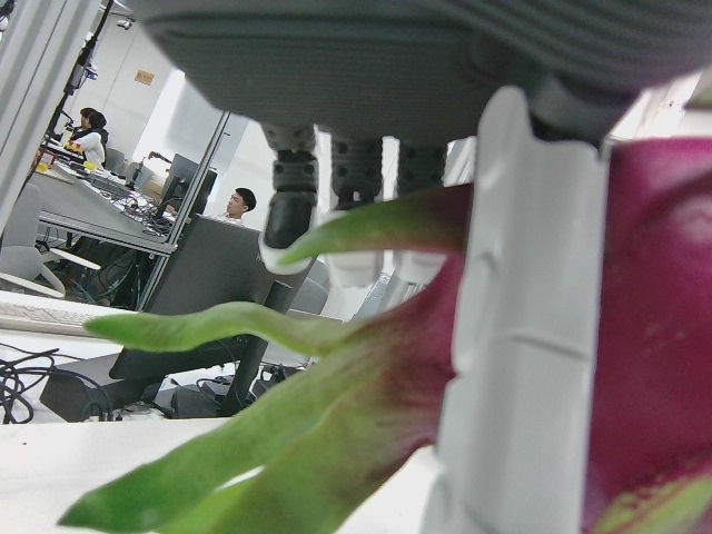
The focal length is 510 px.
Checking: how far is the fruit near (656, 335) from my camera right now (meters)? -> Seen from the camera, the fruit near (656, 335) lies at a depth of 0.085 meters.
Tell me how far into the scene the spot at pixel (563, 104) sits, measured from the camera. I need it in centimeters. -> The spot at pixel (563, 104) appears at a camera distance of 7.1 centimeters.
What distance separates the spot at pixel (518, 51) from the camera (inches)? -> The depth of the spot at pixel (518, 51) is 2.8 inches.
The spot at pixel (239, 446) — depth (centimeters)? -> The camera is separated from the spot at pixel (239, 446) by 12.2 centimeters.
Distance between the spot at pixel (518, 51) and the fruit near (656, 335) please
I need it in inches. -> The vector from the spot at pixel (518, 51) to the fruit near (656, 335) has a length of 2.0 inches.
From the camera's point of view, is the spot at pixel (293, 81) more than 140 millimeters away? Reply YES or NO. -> NO
